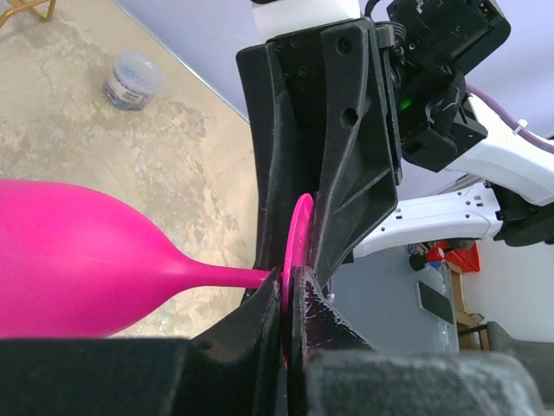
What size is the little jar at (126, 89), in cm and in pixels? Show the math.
Physical size ≈ 7.6 cm
Opposite edges: (116, 107), (146, 59)
Size in pixels = √((146 − 116)² + (107 − 59)²) = 57 px
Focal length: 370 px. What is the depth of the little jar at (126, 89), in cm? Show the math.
Depth = focal length × physical size ÷ size in pixels = 370 × 7.6 ÷ 57 = 49.3 cm
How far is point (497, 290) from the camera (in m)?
2.61
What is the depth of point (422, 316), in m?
0.83
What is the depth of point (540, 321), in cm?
229.5
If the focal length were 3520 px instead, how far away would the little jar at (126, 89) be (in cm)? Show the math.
Depth = focal length × physical size ÷ size in pixels = 3520 × 7.6 ÷ 57 = 469.3 cm
